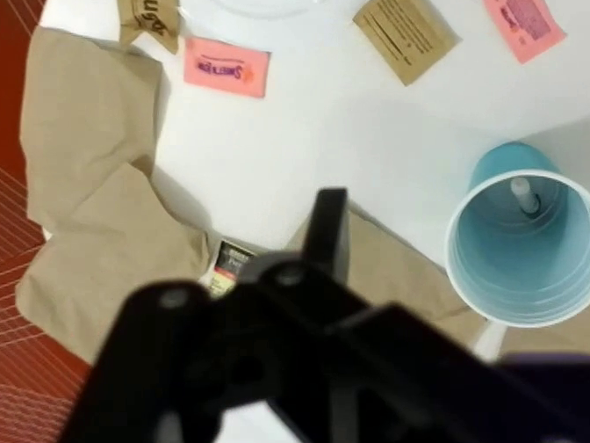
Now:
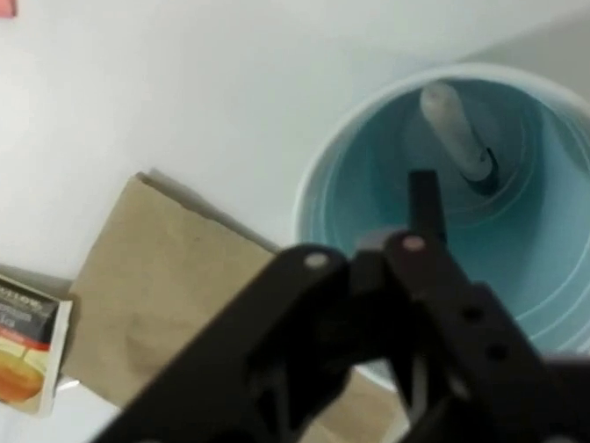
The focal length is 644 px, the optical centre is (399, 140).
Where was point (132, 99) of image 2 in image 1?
[326, 148]
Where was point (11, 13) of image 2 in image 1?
[261, 96]
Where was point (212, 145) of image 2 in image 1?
[371, 178]
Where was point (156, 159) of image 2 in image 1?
[336, 184]
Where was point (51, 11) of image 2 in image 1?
[285, 96]
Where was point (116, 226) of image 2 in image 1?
[309, 221]
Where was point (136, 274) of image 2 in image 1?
hidden
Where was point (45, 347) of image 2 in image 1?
hidden
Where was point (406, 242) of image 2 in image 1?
on the gripper
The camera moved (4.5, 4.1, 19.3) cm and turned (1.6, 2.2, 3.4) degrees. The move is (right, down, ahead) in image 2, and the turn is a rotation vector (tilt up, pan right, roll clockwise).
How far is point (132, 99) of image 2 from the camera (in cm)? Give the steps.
Match in image 1: (326, 148)
Lens distortion: small
Corrected for the turn = (326, 148) rotated by (-1.6, -2.2, -3.4) degrees = (302, 171)
Disparity in x = 302 - 132 = 170 px
Pixels from centre = 302 - 399 = -97 px
Depth = (focal length * move right - pixels from centre * move ahead) / disparity = (644 * 4.5 - (-97) * 19.3) / 170 = (2898 - (-1872.1)) / 170 = 4770.1 / 170 = 28.1 cm
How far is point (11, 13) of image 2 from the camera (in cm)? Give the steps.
Match in image 1: (261, 96)
Lens distortion: small
Corrected for the turn = (261, 96) rotated by (-1.6, -2.2, -3.4) degrees = (233, 123)
Disparity in x = 233 - 11 = 222 px
Pixels from centre = 233 - 399 = -166 px
Depth = (focal length * move right - pixels from centre * move ahead) / disparity = (644 * 4.5 - (-166) * 19.3) / 222 = (2898 - (-3203.8)) / 222 = 6101.8 / 222 = 27.5 cm
